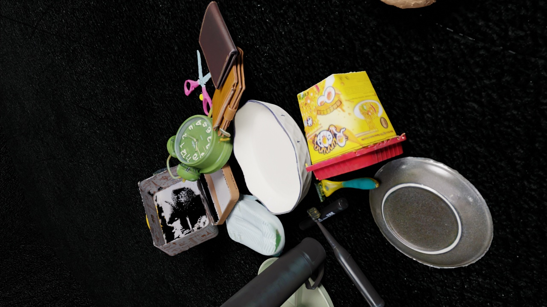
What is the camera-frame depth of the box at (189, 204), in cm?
86.7
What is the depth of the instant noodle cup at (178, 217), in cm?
100.7
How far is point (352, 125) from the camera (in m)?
0.479
